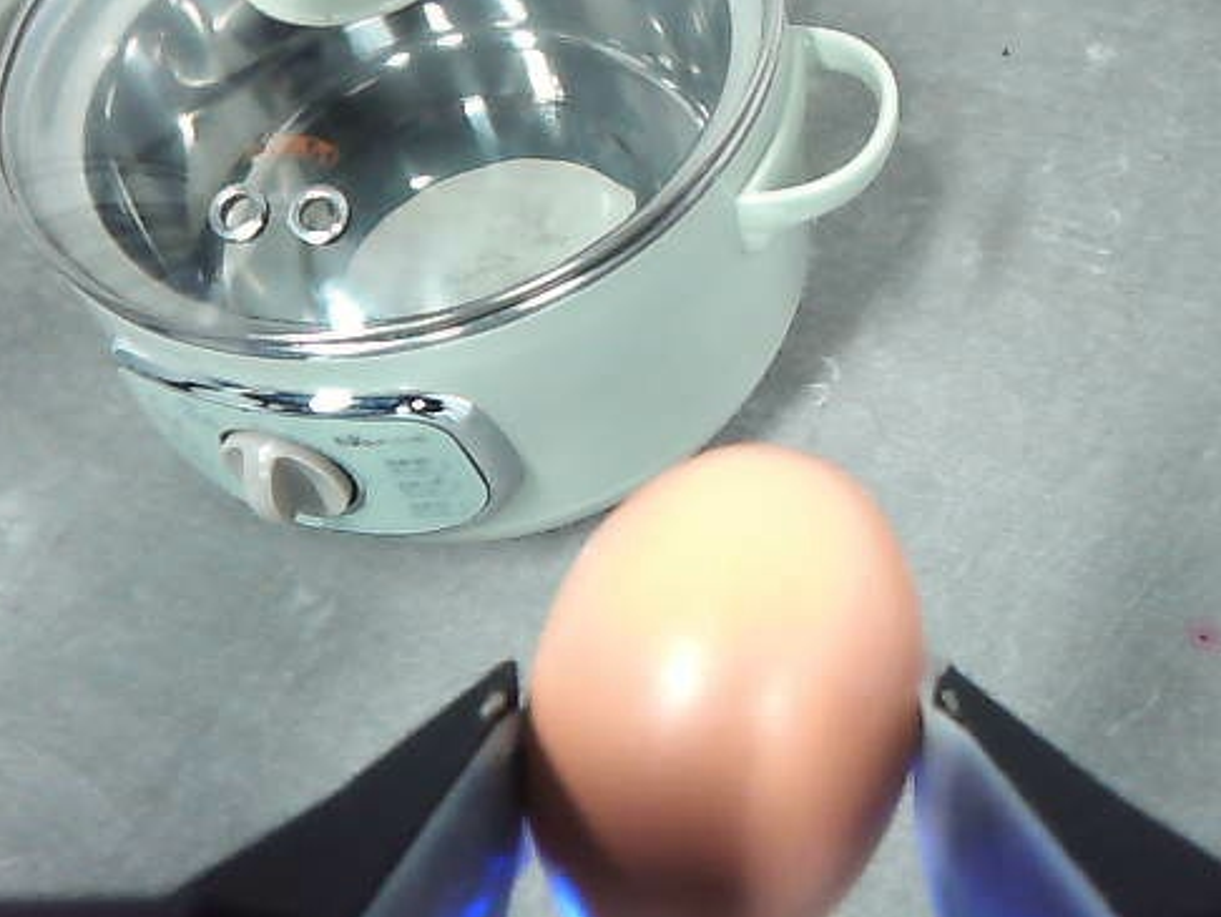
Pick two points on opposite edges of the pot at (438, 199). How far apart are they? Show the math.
Actual span ≈ 23.8 cm
Edge pixels: (18, 204), (842, 204)
Span in the image = 842 − 18 = 824 px
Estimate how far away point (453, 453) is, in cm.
32.4
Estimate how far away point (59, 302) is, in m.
0.487
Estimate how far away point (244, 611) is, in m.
0.411
